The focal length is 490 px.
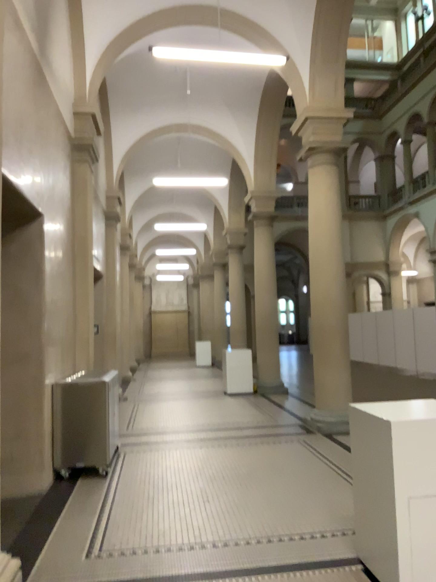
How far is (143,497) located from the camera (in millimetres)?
4395

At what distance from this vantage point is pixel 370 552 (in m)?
2.89

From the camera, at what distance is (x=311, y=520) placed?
12.3ft

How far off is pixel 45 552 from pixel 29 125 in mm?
3194

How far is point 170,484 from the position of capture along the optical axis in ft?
15.5

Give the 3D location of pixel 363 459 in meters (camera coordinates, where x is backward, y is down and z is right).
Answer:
(-2.94, 1.03, 0.87)

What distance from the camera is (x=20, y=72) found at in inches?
131

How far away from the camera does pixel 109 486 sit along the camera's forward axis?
4734 millimetres

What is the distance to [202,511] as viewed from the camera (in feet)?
13.3

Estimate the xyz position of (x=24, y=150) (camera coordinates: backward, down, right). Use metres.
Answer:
(-3.96, -1.13, -1.58)

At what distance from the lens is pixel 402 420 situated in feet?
8.89

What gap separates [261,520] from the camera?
3.81 meters

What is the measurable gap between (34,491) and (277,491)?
217cm

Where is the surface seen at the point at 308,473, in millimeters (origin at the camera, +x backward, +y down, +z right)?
(-4910, 1849, 907)
